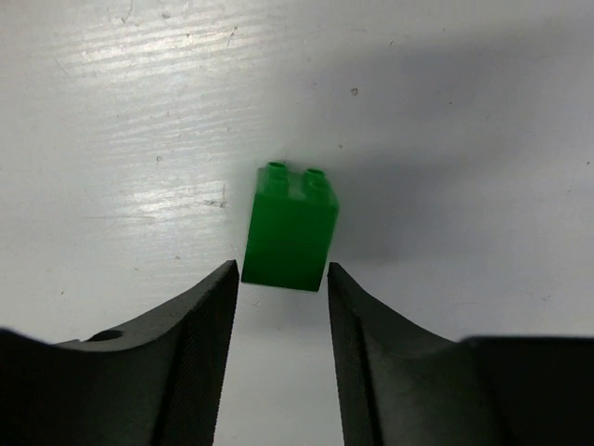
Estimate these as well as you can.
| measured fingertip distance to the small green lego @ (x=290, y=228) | 2.6 cm |
